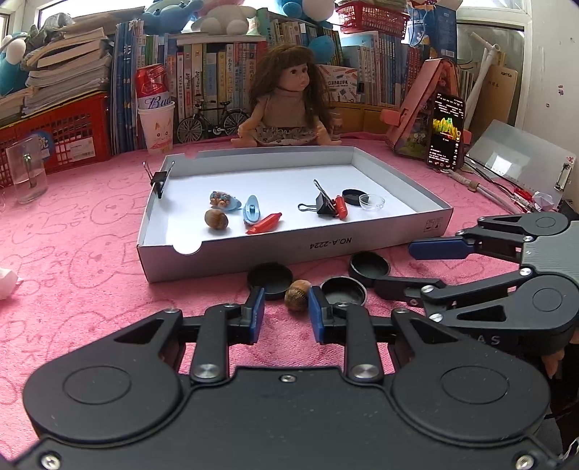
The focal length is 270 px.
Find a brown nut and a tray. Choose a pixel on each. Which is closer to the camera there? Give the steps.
Brown nut: pixel (298, 295), depth ≈ 17.4 cm
Tray: pixel (253, 253), depth ≈ 20.2 cm
Compare the depths: 17.4 < 20.2
Closer: brown nut
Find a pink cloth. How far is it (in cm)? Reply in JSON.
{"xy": [91, 253], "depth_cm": 21.1}
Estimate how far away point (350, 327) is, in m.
0.086
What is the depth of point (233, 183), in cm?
35.4
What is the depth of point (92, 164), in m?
0.456
